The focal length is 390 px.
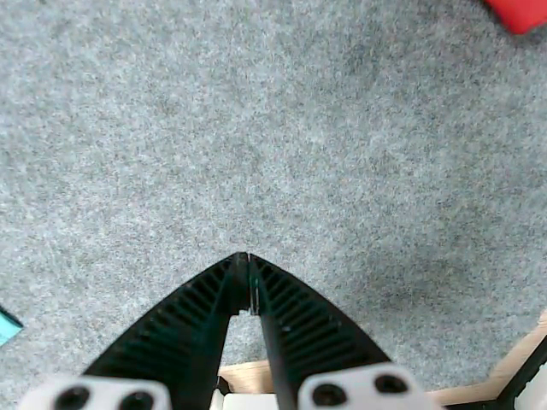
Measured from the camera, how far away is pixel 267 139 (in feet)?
0.680

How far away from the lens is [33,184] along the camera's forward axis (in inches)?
8.52

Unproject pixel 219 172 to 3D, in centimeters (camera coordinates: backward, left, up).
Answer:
(-21.4, 2.4, 1.5)

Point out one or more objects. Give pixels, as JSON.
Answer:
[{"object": "red shirt", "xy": [517, 13]}]

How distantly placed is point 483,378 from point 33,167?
0.310 metres

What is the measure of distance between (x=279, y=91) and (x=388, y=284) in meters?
0.133

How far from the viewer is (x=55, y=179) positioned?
215 millimetres

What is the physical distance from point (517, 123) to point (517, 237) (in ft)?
0.219

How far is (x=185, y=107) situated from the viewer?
7.93 inches

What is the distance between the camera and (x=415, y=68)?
0.194 metres

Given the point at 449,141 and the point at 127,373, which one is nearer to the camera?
the point at 127,373

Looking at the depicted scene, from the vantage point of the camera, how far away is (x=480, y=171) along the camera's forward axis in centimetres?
21.2

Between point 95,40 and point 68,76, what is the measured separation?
2.3cm

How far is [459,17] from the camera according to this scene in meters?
0.186

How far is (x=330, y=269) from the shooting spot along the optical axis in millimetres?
234

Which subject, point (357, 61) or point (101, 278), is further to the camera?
point (101, 278)

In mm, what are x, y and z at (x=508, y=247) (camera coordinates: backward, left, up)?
(-227, -143, -27)

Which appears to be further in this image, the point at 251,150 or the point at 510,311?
the point at 510,311
